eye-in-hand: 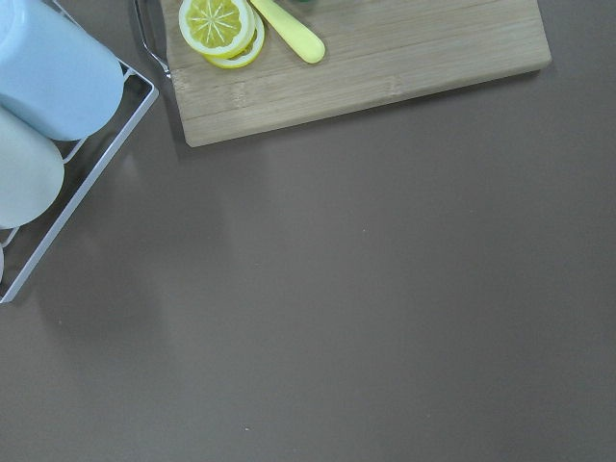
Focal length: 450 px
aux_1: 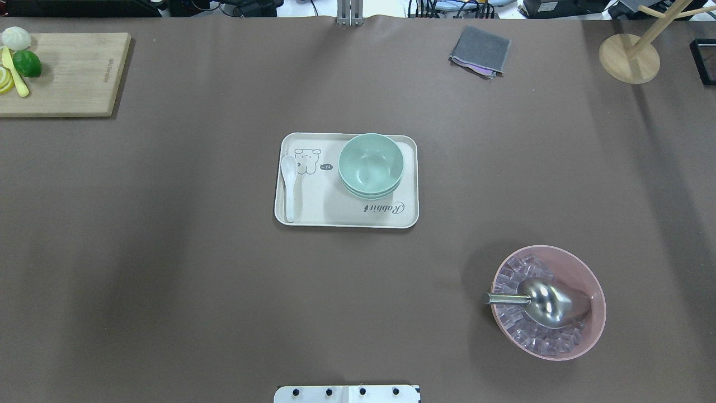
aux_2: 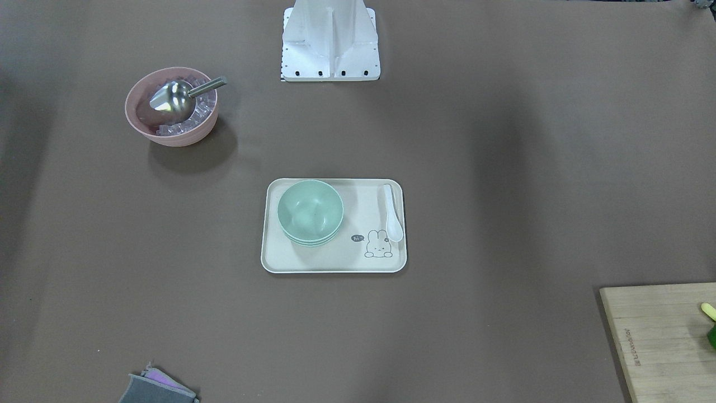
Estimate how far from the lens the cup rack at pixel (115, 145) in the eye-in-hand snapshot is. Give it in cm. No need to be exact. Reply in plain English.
The camera depth at the cup rack at pixel (115, 145) in the eye-in-hand snapshot is 39cm.
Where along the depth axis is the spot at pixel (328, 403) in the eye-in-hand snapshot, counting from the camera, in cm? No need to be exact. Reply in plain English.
Seen from the camera, the spot at pixel (328, 403) in the eye-in-hand snapshot lies at a depth of 39cm.
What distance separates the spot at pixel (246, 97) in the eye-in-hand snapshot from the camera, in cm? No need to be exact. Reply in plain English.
The picture puts the spot at pixel (246, 97) in the eye-in-hand snapshot at a depth of 38cm.
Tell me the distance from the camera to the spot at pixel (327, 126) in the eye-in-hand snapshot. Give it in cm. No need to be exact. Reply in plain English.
The z-distance from the camera to the spot at pixel (327, 126) in the eye-in-hand snapshot is 40cm.
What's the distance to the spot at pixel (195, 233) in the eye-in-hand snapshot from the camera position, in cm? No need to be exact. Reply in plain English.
The spot at pixel (195, 233) in the eye-in-hand snapshot is at a depth of 39cm.
